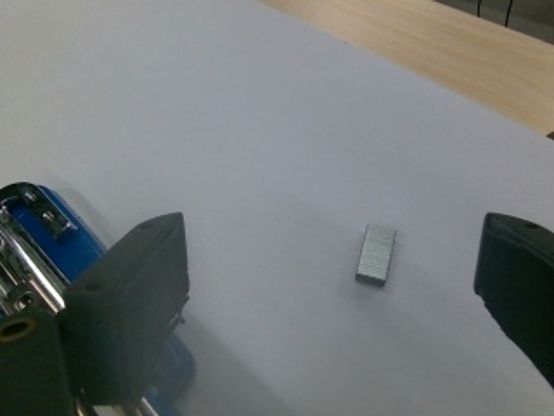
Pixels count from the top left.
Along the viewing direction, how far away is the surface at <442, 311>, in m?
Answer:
0.148 m
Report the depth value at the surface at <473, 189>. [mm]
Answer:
174 mm
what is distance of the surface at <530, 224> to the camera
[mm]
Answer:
85 mm
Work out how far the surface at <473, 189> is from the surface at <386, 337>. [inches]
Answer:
3.2 in
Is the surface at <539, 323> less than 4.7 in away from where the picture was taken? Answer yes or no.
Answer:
Yes
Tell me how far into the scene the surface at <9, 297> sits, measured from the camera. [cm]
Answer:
14.0 cm
